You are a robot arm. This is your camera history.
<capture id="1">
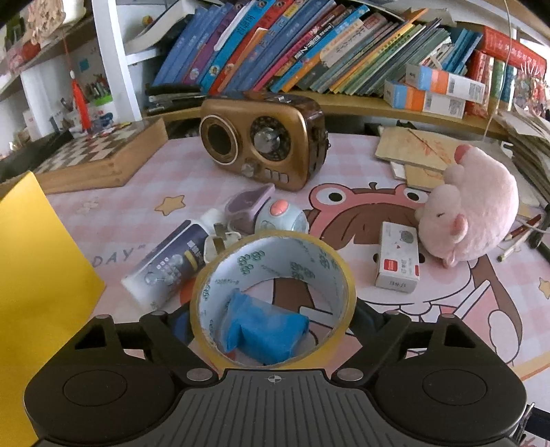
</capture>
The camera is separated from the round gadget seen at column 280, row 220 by 16.8 cm.
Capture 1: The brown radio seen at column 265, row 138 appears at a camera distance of 21.3 cm.
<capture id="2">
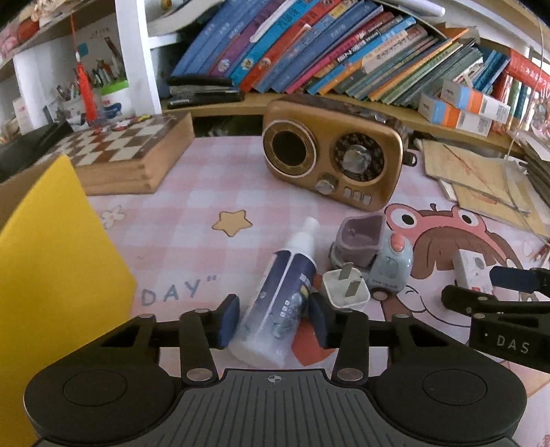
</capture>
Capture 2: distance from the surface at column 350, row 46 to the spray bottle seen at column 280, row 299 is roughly 38.9 cm
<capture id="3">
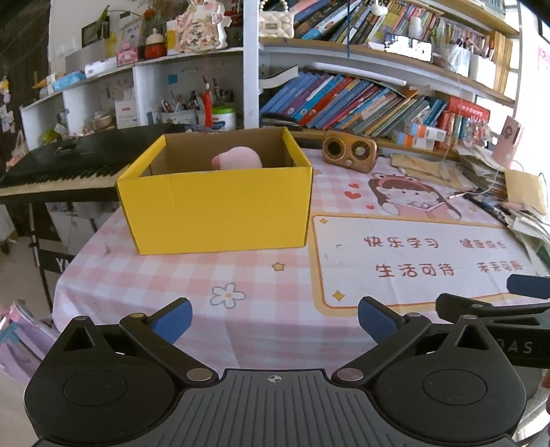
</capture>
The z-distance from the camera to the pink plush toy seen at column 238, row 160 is 37.4 cm.
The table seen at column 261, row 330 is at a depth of 25.5 cm.
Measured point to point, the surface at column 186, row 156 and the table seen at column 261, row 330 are 35.0 cm apart.
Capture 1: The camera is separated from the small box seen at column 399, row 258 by 16.6 cm.
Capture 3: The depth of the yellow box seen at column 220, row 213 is 30.1 cm.
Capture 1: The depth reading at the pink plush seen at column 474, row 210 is 14.1 cm.
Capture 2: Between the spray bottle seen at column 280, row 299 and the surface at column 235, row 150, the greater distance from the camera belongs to the surface at column 235, row 150.
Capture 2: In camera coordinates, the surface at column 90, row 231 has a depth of 12.3 cm.
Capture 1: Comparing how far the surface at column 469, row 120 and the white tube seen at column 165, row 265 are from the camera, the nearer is the white tube seen at column 165, row 265.
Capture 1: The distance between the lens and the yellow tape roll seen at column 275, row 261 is 16.1 cm.
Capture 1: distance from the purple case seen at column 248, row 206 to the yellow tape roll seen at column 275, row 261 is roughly 4.2 cm
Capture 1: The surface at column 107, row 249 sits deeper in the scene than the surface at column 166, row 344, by 14.0 cm.
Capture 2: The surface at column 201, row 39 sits 31.3 cm from the camera.
